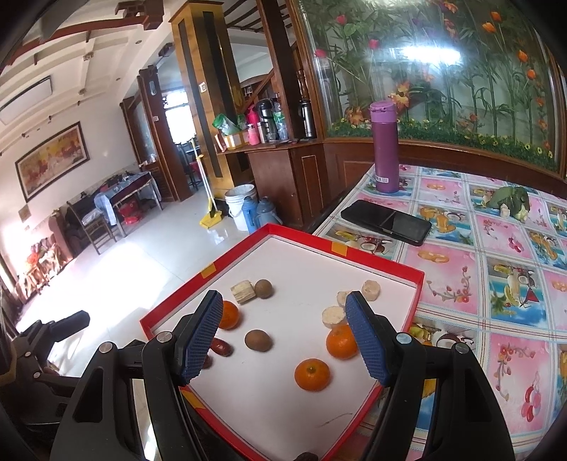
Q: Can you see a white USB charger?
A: no
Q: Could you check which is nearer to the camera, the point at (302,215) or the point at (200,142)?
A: point at (302,215)
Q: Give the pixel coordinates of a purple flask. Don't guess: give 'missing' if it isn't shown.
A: (385,146)
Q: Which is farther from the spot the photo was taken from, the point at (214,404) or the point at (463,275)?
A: point at (463,275)
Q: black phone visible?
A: yes
